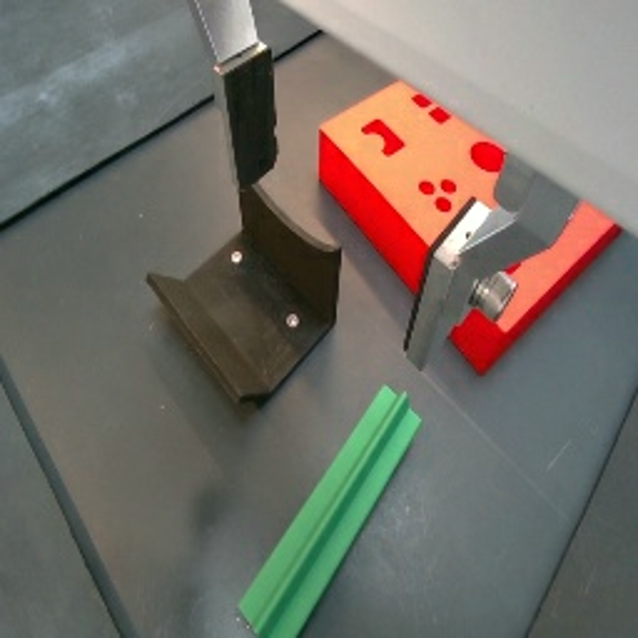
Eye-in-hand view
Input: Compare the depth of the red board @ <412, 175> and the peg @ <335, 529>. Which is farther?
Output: red board
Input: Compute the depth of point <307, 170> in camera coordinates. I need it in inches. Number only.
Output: 17.0
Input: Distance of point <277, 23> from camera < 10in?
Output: No
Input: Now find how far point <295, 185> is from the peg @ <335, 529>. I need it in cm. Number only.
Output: 27.4
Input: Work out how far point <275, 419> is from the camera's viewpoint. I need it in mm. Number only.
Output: 303
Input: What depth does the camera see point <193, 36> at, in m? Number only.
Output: 0.469
